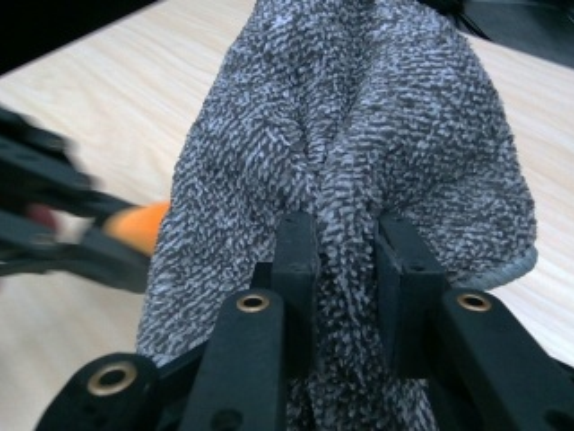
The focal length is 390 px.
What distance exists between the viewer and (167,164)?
34.2 cm

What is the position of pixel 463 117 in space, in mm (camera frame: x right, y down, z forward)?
(46, -26, 99)

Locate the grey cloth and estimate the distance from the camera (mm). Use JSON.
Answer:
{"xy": [350, 115], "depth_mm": 108}

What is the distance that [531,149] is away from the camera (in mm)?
317

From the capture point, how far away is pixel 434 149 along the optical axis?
9.7 centimetres

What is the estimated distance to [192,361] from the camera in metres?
0.07

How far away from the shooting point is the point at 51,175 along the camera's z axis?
16.9 centimetres

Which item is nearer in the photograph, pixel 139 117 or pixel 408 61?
pixel 408 61

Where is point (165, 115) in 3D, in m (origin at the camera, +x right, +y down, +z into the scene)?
(-0.116, -0.096, 0.382)

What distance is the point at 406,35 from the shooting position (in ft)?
0.37

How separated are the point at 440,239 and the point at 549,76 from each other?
15.31 inches

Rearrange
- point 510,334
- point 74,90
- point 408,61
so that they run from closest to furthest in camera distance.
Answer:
1. point 510,334
2. point 408,61
3. point 74,90

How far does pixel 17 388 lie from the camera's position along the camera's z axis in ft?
0.78

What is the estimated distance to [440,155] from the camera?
9.8 centimetres

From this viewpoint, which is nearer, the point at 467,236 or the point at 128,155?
the point at 467,236

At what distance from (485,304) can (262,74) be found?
8.8cm

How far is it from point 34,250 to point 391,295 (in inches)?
5.33

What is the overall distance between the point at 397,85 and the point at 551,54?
175.4 centimetres
